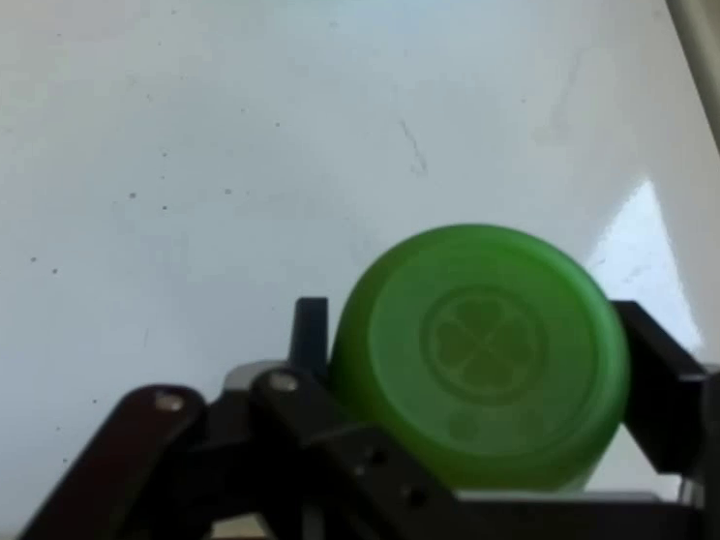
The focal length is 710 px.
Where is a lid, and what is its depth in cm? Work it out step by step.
Pixel: (478, 361)
Endpoints: (371, 266), (607, 445)
Span in the image = √((607 - 371)² + (445 - 266)²) = 296 px
Physical span ≈ 5.5 cm
Distance from the camera = focal length · physical span / span in the image = 710 · 5.5 / 296 = 13.2 cm
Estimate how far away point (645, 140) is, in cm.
28.2
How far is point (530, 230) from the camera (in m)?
0.261
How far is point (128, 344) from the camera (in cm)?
24.6
